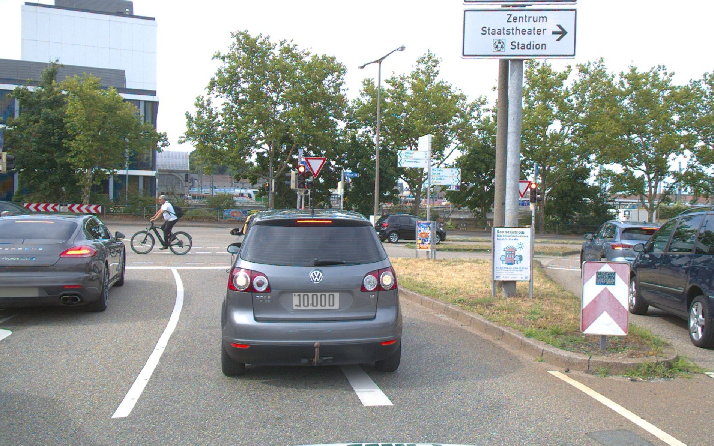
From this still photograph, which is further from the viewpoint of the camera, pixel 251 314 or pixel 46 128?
pixel 46 128

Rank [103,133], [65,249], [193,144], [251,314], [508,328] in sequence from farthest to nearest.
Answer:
[193,144] > [103,133] > [65,249] > [508,328] > [251,314]

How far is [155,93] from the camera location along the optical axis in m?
73.1

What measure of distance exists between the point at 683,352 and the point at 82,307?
26.8 ft

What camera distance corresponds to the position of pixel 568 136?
163 ft

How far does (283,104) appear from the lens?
44975mm

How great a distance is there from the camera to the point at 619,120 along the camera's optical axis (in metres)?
52.6

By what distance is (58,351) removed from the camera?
6.82 metres

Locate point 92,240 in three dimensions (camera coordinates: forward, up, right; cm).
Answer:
(915, -25, -397)

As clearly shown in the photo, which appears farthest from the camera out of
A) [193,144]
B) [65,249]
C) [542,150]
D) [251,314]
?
[542,150]

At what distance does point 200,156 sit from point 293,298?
40112 mm

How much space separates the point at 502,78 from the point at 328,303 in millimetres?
6994

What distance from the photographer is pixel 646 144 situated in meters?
54.9

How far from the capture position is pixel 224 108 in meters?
42.0

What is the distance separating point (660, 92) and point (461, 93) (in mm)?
19664

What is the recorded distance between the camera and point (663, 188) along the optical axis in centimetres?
5682

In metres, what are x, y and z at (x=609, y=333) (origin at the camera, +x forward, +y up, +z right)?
(6.49, -1.13, 2.71)

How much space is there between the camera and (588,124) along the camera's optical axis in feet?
164

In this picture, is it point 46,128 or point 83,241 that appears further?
point 46,128

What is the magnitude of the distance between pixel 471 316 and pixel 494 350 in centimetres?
172

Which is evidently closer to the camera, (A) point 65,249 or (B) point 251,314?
(B) point 251,314

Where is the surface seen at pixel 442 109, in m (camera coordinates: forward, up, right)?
(44.98, 8.05, 6.35)

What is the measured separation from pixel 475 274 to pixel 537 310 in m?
6.31
